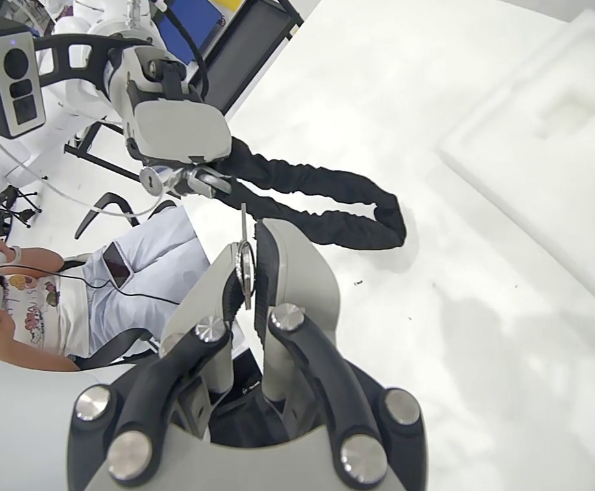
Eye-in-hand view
Operator: Compare the depth of the point at (x=168, y=226) and the point at (x=203, y=190); which is closer to the camera?
Robot: The point at (x=203, y=190).
Operator: Answer this for the image: the keyhole at (x=152, y=180) closer to the camera than the point at (x=587, y=357)?
Robot: Yes.
Operator: Say the depth of the point at (x=388, y=86). Roughly is fine. Don't use digits.
Robot: Forty-nine centimetres.
Operator: Which lies at the greater depth: the point at (x=260, y=32) or the point at (x=366, y=88)?
Robot: The point at (x=260, y=32).
Operator: What's the distance between the point at (x=168, y=226) and the keyhole at (x=152, y=180)? Roughly is fine. Don't use digits.
Robot: Seventy-six centimetres.
Operator: What is the depth value of the point at (x=364, y=346)? Roughly is fine. Don't use digits.
Robot: Forty-two centimetres.
Operator: how far is it the point at (x=203, y=190) to the point at (x=366, y=88)
Roughly is fine. Don't use digits.
Robot: Forty-three centimetres.
